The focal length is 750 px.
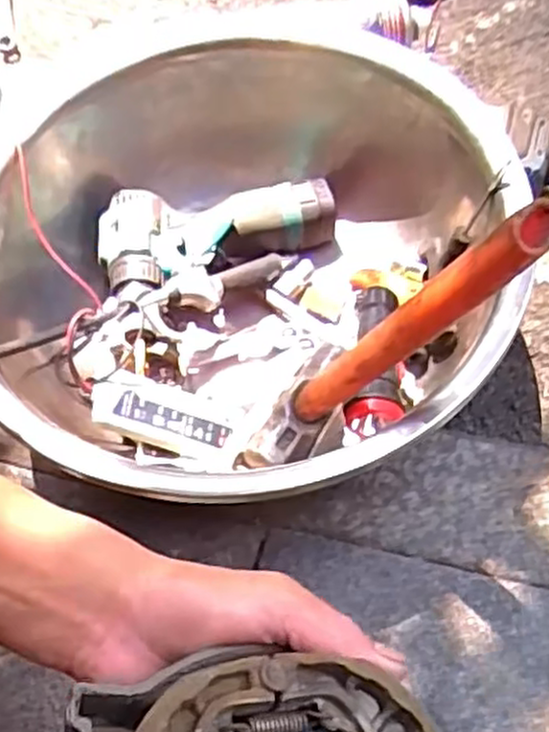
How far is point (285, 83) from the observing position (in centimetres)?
70.3

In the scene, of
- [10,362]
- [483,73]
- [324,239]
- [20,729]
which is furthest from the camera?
[483,73]

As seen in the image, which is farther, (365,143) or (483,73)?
(483,73)

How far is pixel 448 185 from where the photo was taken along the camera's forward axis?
655 millimetres

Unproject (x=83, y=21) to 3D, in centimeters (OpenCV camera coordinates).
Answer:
(-20.8, -37.5, 93.0)

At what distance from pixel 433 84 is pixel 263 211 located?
0.566 ft

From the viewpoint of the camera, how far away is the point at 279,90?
0.708m

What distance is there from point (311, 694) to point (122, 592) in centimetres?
8.6

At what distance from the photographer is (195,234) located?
669 millimetres

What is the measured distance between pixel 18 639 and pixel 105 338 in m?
0.389

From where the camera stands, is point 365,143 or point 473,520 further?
point 365,143

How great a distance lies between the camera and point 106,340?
67.4 cm

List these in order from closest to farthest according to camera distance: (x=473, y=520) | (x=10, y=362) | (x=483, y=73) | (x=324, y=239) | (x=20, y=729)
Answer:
(x=20, y=729) → (x=473, y=520) → (x=10, y=362) → (x=324, y=239) → (x=483, y=73)

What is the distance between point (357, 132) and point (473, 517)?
0.358m

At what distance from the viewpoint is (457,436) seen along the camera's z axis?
23.78 inches

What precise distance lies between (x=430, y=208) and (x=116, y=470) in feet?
1.217

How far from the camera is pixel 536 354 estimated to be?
0.635 metres

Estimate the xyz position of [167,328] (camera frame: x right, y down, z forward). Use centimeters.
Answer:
(-8.3, -2.6, 61.5)

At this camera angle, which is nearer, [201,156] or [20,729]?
[20,729]

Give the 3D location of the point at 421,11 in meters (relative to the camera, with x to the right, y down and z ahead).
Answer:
(0.158, -0.367, 0.845)

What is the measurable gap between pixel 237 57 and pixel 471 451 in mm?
384

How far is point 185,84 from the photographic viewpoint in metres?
0.696

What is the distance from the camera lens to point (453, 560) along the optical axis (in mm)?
546
